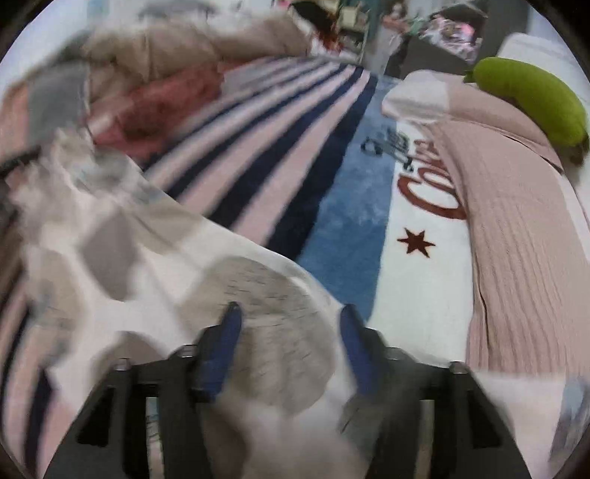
### Q: distance between the spot at [226, 271] and the spot at [319, 330] (centimeters)? Round it.
A straight line from the spot at [226, 271] to the spot at [319, 330] would be 7 centimetres long.

### distance the spot at [464, 162] and the spot at [243, 302]
Report lengths in centimeters. Round it.
Measured in 3D, the distance from the spot at [464, 162] to the spot at [243, 302] is 34 centimetres.

### Tell me whether the spot at [284, 85] is closer to the camera than the spot at [226, 271]. Return a boolean.
false

### Looking at this photo, is the spot at [464, 162] farther from the camera than the spot at [319, 330]? Return a boolean.
true

### How much distance separates the camera from the spot at [229, 258] (centimeters)? Round it.
The camera is separated from the spot at [229, 258] by 16 centimetres.

### I want to know how far the spot at [243, 302] is from the camera. Report lengths in centimeters. Round it.
From the lens, the spot at [243, 302] is about 14 centimetres away.

### camera to the spot at [105, 193] distance pls
Report lengths in centimeters. Round it.
The z-distance from the camera to the spot at [105, 193] is 20 centimetres.

